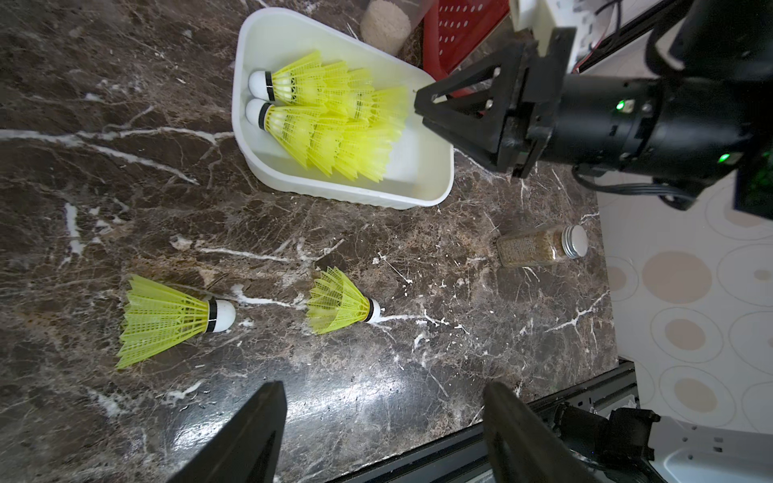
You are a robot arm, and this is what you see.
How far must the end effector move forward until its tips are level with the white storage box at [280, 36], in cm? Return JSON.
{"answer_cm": 26.9}
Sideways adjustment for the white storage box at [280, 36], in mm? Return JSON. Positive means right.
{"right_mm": -103}
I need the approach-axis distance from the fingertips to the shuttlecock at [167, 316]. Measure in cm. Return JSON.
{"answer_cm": 9.7}
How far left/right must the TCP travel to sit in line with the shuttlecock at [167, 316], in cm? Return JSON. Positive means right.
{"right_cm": -16.3}
